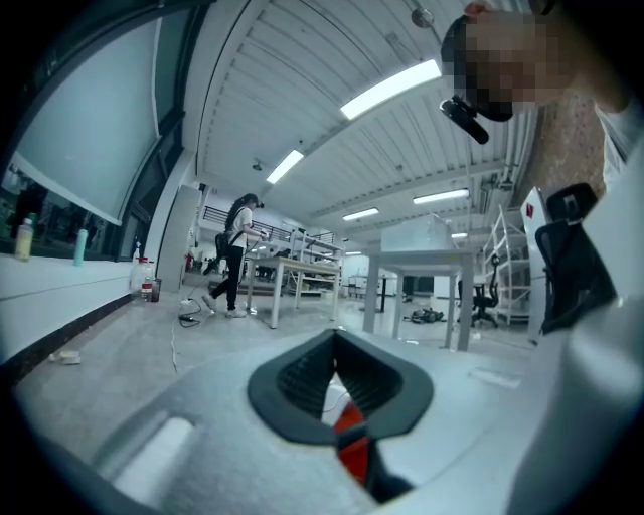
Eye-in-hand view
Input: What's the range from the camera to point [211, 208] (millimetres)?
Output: Roughly 4588 millimetres
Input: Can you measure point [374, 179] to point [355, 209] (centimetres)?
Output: Roughly 117 centimetres
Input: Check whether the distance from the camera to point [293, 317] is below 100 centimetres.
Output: No
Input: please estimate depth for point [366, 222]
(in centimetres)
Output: Roughly 497 centimetres
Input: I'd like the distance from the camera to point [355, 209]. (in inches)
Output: Roughly 159 inches
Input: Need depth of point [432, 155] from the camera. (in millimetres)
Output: Roughly 2003 millimetres
